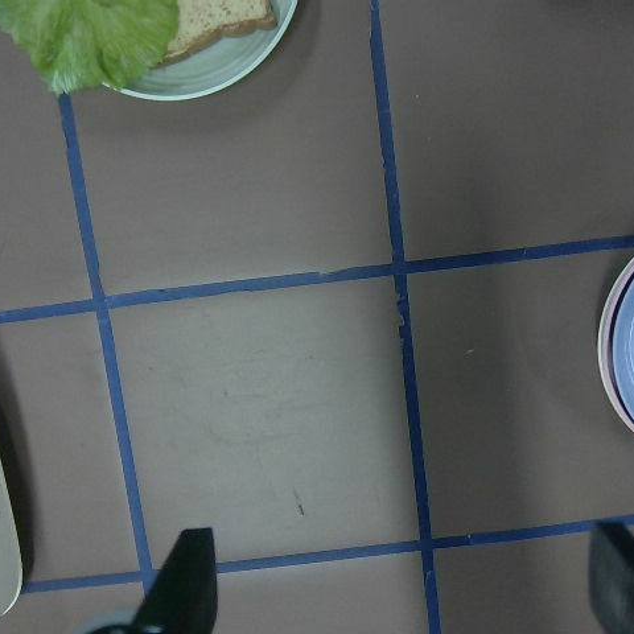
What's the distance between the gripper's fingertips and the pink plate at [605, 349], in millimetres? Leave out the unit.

372

